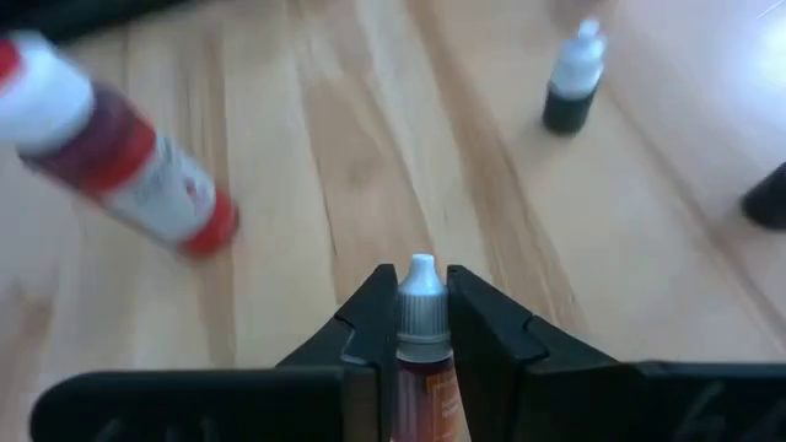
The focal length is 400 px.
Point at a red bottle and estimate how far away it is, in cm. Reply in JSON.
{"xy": [82, 136], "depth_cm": 11.5}
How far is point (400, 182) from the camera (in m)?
0.18
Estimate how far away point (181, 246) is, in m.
0.17
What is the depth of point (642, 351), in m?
0.13
